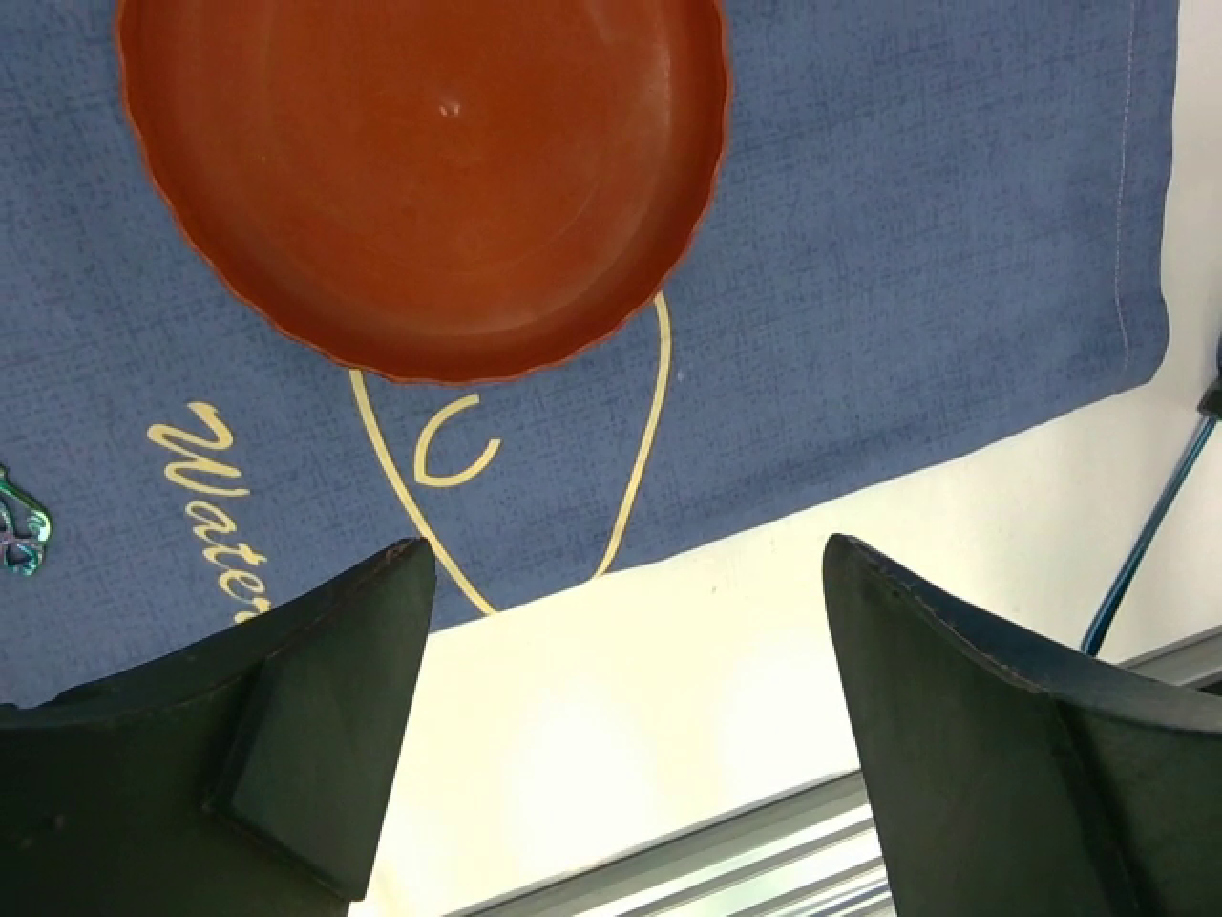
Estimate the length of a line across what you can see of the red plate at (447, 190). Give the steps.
Physical size: about 16.5 cm
Edges: (161, 191), (711, 191)
Apparent size = 711 - 161 = 550 px
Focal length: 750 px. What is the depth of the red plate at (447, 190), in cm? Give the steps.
Depth = focal length * physical size / apparent size = 750 * 16.5 / 550 = 22.5 cm
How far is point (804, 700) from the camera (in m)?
0.357
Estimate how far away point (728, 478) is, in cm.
30.3
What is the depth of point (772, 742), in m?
0.361
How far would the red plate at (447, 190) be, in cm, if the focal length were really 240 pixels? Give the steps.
Depth = focal length * physical size / apparent size = 240 * 16.5 / 550 = 7.2 cm
